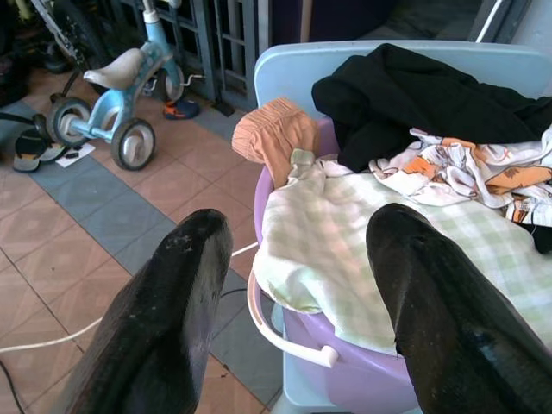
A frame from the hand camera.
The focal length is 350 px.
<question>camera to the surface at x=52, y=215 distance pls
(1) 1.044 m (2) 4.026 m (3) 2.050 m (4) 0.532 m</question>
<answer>(1) 1.044 m</answer>
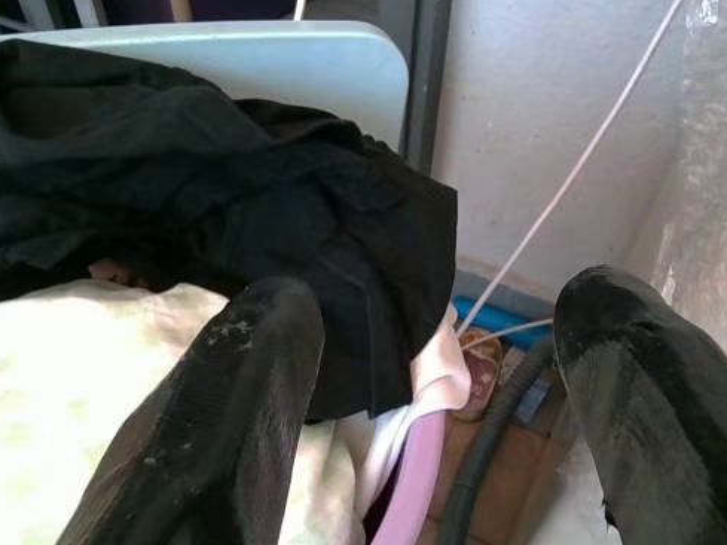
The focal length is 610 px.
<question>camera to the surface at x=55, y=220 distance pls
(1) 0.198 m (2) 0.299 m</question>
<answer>(2) 0.299 m</answer>
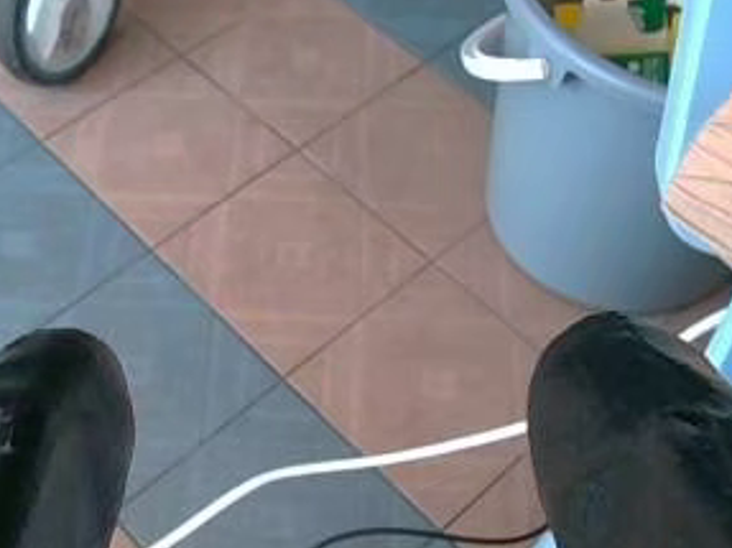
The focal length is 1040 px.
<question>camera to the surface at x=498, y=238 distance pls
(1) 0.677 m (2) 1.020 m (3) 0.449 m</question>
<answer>(2) 1.020 m</answer>
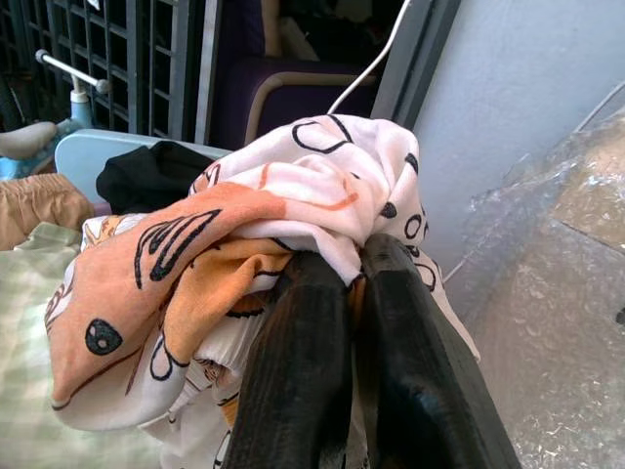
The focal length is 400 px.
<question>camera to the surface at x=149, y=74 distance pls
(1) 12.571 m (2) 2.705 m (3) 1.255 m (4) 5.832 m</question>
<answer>(3) 1.255 m</answer>
